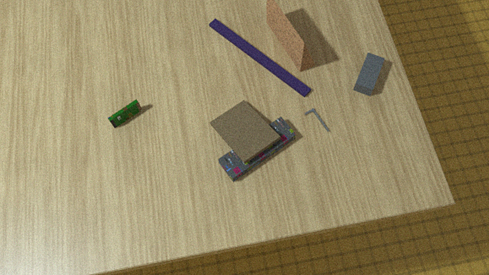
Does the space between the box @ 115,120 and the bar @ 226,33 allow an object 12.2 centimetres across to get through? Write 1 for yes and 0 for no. 1
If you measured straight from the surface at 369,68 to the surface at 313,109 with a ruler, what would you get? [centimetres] 13.4
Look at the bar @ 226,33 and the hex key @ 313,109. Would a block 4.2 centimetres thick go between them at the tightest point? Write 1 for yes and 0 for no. 0
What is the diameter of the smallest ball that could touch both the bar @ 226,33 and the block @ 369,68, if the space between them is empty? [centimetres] 8.1
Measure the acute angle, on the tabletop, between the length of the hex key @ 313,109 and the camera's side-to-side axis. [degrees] 60
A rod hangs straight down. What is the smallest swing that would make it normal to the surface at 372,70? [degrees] 0
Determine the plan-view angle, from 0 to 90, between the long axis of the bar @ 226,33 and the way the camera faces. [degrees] 44
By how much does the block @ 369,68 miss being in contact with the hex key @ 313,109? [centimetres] 8.8
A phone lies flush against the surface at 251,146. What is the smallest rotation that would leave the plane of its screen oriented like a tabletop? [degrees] 15
